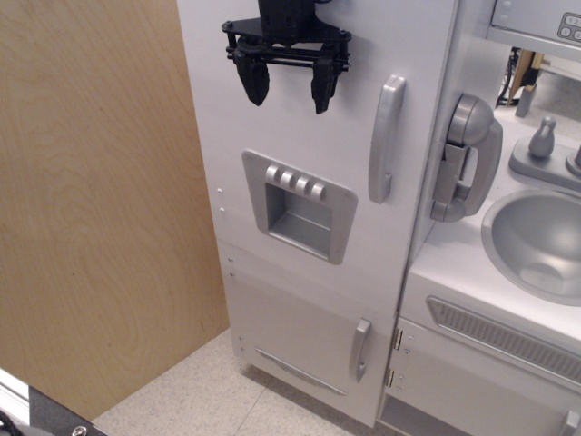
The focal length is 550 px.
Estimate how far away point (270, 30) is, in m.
0.416
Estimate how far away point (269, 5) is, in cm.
40.0
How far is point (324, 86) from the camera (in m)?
0.436
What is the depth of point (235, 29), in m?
0.434
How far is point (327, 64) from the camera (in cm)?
41.9
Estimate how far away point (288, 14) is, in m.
0.401
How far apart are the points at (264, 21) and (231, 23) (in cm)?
4.1
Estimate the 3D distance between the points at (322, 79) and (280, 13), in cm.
6.0
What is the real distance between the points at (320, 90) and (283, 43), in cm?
4.7
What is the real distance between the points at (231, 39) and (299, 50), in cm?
5.6
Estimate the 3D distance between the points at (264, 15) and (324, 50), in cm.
5.2
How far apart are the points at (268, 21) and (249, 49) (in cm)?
3.8
